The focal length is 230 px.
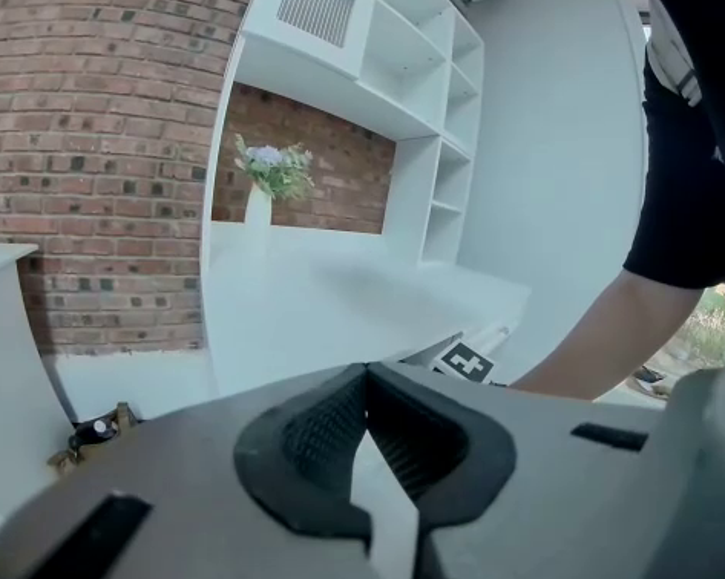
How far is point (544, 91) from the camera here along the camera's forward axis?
0.77m

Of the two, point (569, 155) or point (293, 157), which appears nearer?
point (293, 157)

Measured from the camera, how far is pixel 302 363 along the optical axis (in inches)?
9.68

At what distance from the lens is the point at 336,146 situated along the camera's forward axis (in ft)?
2.65

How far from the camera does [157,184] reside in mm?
507

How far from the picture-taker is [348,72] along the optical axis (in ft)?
1.38

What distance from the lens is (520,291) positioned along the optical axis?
0.76 meters

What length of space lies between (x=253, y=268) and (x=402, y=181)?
70.1 centimetres

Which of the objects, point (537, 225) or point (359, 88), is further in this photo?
point (537, 225)

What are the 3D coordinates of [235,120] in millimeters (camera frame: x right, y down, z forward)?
(-413, -527, 561)

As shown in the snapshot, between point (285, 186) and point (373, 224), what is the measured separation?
1.920ft

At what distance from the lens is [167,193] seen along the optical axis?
0.54 meters

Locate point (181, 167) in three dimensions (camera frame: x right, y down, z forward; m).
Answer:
(-0.554, -0.349, 0.532)

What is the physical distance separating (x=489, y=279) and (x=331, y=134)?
87.2 cm

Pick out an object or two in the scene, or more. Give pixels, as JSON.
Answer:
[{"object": "rough red brick wall", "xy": [52, 91]}]

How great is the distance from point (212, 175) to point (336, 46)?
1.415 ft

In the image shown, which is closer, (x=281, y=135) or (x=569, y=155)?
(x=281, y=135)

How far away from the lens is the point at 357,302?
0.44 meters
